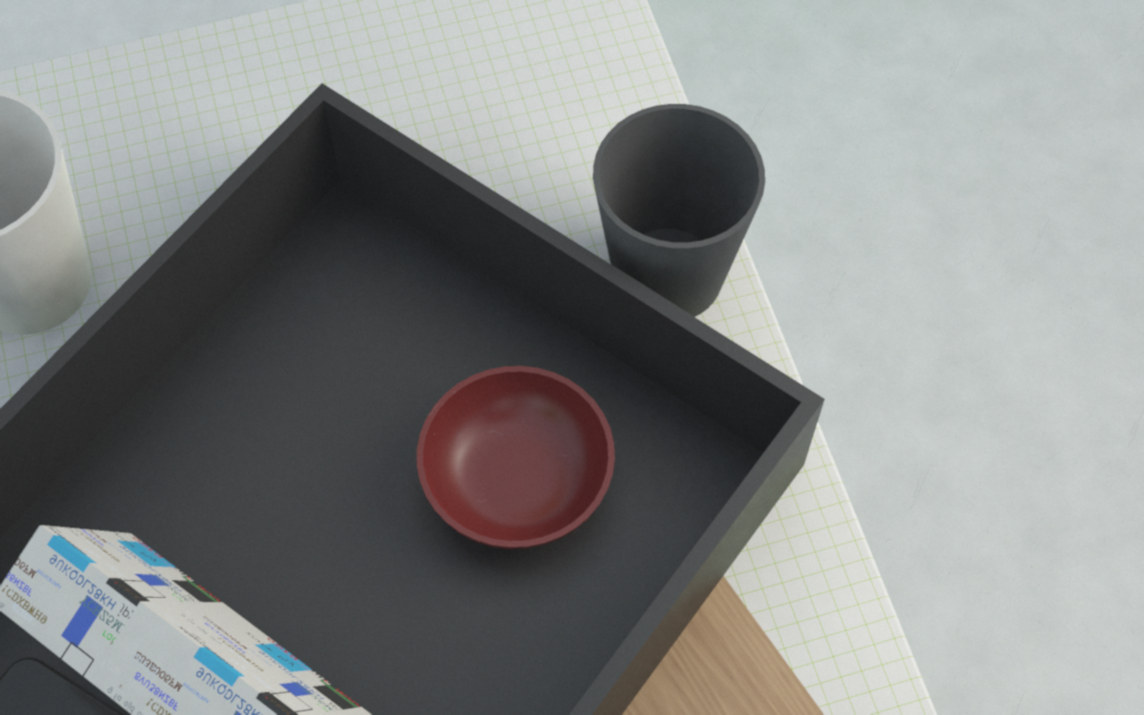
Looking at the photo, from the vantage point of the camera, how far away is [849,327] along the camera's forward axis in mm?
1803

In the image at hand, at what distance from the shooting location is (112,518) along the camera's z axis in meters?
0.82

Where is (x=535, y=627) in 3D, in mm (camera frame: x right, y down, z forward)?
(-17, 128, 795)

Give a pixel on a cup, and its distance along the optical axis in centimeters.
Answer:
(677, 199), 87.7 centimeters

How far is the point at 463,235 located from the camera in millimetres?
865

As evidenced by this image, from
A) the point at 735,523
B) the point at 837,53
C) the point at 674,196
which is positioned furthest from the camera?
the point at 837,53

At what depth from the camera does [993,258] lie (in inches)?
72.58

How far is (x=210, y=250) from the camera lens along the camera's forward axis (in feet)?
2.73

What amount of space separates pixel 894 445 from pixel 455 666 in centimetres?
103.1

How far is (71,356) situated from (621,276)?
25.8 centimetres

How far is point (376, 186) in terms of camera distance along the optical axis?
88.7 centimetres

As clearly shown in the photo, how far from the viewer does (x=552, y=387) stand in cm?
82.9

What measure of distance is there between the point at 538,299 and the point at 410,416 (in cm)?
8.9

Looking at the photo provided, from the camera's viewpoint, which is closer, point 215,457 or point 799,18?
point 215,457

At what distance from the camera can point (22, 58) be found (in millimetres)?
1963

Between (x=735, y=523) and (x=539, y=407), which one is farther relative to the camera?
(x=539, y=407)

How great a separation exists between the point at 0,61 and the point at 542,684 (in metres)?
1.44

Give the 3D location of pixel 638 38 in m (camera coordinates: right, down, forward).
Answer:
(0.038, -0.181, 0.960)
